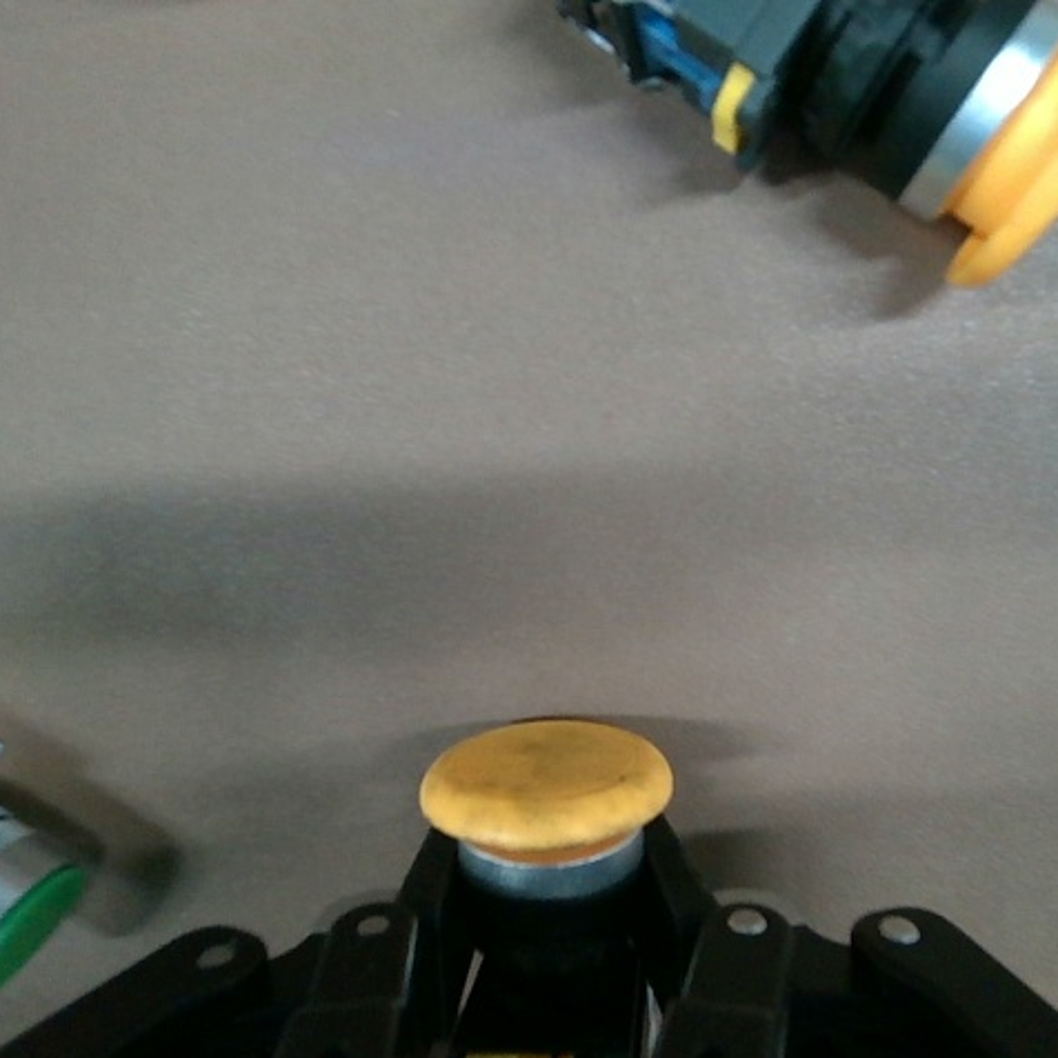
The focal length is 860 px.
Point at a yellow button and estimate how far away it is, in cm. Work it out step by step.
Position in the image: (547, 790)
Edge pixels: (421, 791), (670, 791)
Size in pixels = 670 - 421 = 249 px
Physical size ≈ 3.7 cm
Distance from the camera = focal length × physical size / size in pixels = 860 × 3.7 / 249 = 12.8 cm
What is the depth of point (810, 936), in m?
0.11
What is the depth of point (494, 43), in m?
0.14
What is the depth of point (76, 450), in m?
0.15
